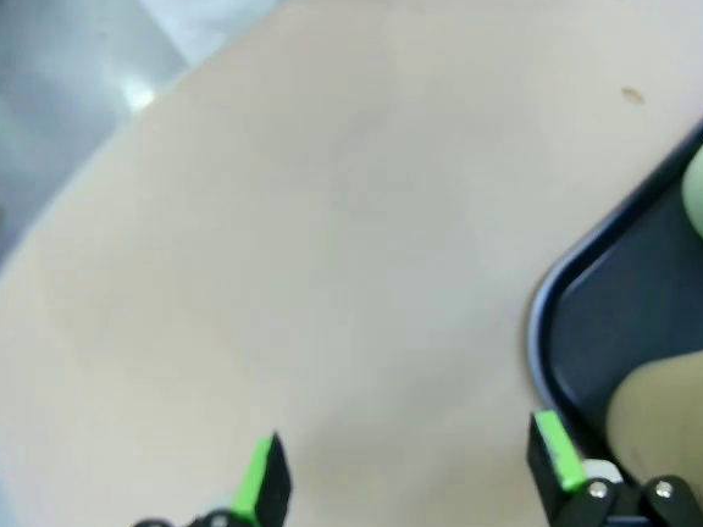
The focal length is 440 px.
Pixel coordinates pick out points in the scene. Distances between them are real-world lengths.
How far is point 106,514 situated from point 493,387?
0.289m

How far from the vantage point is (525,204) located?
237mm

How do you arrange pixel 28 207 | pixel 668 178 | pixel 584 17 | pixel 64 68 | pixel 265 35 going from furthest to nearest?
pixel 28 207 > pixel 64 68 > pixel 265 35 > pixel 584 17 > pixel 668 178

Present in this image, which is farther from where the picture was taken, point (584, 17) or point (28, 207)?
point (28, 207)

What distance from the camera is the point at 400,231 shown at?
0.251 meters

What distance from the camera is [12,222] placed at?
5.017ft

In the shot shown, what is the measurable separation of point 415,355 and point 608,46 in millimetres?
244

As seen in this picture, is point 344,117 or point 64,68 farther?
point 64,68

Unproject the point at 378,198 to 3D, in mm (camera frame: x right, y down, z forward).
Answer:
(16, -38, 258)

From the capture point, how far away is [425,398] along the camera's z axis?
0.750ft

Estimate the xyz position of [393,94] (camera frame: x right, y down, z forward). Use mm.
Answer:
(26, -108, 270)

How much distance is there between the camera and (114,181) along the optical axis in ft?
1.029

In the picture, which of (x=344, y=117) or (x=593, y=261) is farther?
(x=344, y=117)

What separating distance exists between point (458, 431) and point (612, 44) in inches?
10.71

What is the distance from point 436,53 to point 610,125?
12.3cm

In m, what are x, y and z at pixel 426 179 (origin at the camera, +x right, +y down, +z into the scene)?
(0.043, -0.049, 0.253)

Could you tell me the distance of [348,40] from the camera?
288 millimetres

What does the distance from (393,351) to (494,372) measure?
0.184 ft

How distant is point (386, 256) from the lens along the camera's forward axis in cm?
24.9

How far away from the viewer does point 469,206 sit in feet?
0.801

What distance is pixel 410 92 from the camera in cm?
26.8

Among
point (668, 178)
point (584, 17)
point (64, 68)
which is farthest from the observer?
point (64, 68)

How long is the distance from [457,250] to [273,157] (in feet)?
0.430
